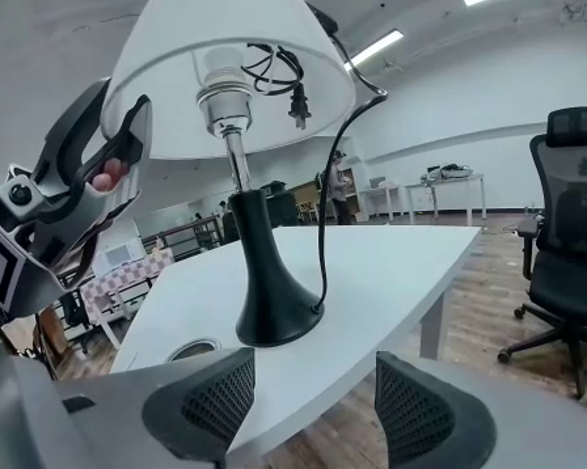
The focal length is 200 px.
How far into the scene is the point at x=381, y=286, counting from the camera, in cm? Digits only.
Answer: 22
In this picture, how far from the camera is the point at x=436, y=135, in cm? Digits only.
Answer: 306
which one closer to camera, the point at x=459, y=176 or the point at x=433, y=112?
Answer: point at x=459, y=176
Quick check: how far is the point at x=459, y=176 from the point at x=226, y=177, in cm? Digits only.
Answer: 550
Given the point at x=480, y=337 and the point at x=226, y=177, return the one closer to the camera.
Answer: point at x=480, y=337
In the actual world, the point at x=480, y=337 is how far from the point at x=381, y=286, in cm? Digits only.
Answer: 117
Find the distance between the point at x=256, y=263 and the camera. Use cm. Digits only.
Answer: 20
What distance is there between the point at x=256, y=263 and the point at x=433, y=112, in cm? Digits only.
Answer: 450
